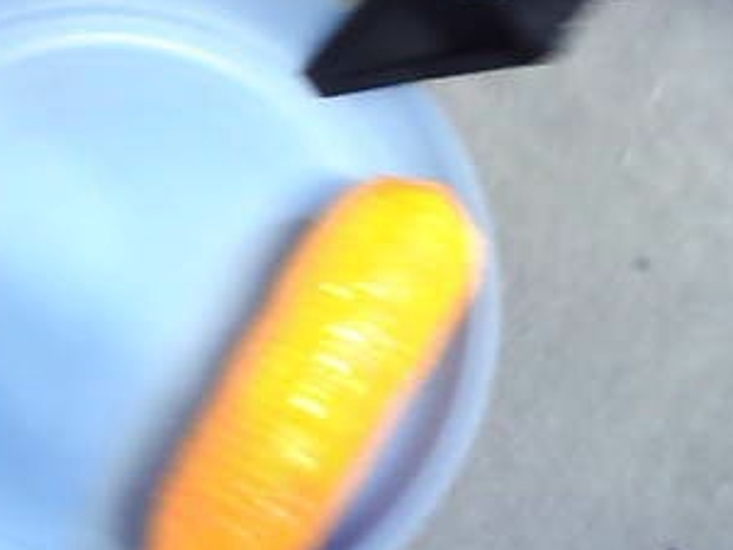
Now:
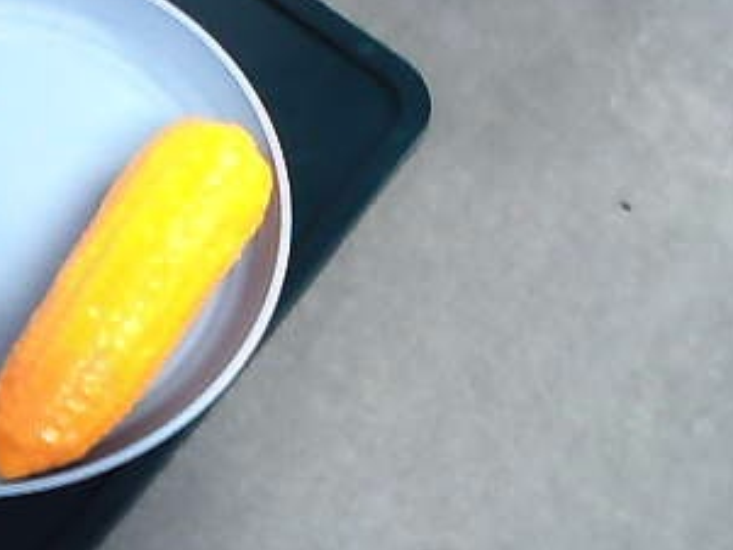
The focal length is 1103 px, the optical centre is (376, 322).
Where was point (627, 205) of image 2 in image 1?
[644, 264]
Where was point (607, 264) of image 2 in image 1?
[625, 325]
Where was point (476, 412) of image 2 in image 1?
[493, 480]
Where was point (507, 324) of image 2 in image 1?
[524, 388]
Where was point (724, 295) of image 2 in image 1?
out of view
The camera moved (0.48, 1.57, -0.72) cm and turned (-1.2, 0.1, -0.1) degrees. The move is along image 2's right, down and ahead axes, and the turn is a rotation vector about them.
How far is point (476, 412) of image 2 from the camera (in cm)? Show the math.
In image 1: (493, 480)
Lens distortion: small
Corrected for the turn = (493, 480) rotated by (1.2, -0.1, 0.1) degrees = (490, 457)
Disparity in y = 457 - 412 = 45 px
Pixels from centre = 457 - 322 = 135 px
Depth = (focal length * move down - pixels from centre * move ahead) / disparity = (1103 * 1.57 - 135 * (-0.72)) / 45 = (1731.71 - (-97.2)) / 45 = 1828.91 / 45 = 40.6 cm
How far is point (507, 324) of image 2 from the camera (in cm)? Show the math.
In image 1: (524, 388)
Lens distortion: small
Corrected for the turn = (524, 388) rotated by (1.2, -0.1, 0.1) degrees = (522, 365)
Disparity in y = 365 - 324 = 41 px
Pixels from centre = 365 - 322 = 43 px
Depth = (focal length * move down - pixels from centre * move ahead) / disparity = (1103 * 1.57 - 43 * (-0.72)) / 41 = (1731.71 - (-30.96)) / 41 = 1762.67 / 41 = 43.0 cm
